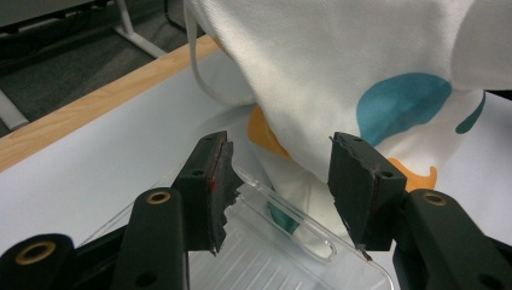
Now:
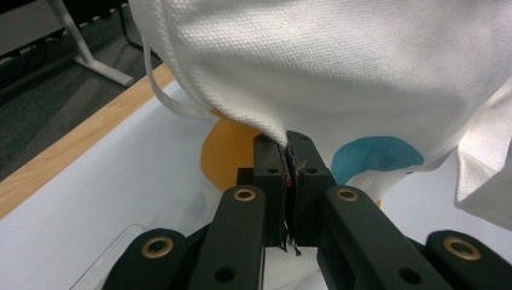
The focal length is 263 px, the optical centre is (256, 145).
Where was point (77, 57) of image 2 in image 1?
[118, 27]
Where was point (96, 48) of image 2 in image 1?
[136, 21]
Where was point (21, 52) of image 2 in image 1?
[66, 15]
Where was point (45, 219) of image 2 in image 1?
[97, 147]
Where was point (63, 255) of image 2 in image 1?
[113, 182]
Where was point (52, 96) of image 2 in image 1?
[89, 60]
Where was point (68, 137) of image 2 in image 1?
[120, 80]
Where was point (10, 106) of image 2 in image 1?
[49, 64]
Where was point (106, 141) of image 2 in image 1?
[160, 88]
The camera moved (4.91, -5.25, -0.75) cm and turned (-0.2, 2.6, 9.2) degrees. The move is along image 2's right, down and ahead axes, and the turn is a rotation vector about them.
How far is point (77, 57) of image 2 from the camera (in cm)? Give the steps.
In image 1: (118, 27)
Lens distortion: small
With the camera's turn undone = (118, 27) rotated by (0.2, -2.6, -9.2) degrees = (84, 48)
Disparity in y = 48 - 57 = -9 px, too small to triangulate
Depth by eye: about 159.7 cm
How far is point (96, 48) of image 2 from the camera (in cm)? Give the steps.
In image 1: (136, 21)
Lens distortion: small
With the camera's turn undone = (136, 21) rotated by (0.2, -2.6, -9.2) degrees = (102, 39)
Disparity in y = 39 - 48 = -9 px, too small to triangulate
Depth by eye: about 172.1 cm
